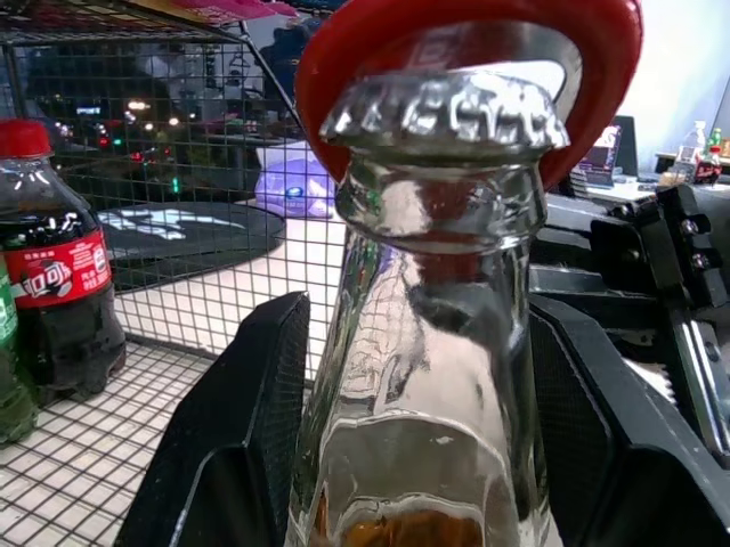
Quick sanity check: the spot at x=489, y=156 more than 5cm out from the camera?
Yes.

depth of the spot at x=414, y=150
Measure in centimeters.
~6.6cm.

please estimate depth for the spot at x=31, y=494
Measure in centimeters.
~20.4cm.

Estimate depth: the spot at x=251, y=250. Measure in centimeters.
~50.6cm.

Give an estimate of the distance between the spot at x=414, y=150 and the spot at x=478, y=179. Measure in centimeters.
~1.1cm.

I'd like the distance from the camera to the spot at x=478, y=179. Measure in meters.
~0.069m.

